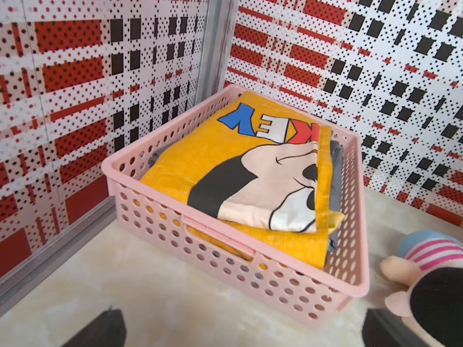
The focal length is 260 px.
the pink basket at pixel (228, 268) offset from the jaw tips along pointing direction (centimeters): 12
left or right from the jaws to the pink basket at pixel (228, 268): left
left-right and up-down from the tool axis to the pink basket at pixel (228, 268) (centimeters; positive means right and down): [-1, 10]
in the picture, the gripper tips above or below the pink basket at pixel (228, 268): below
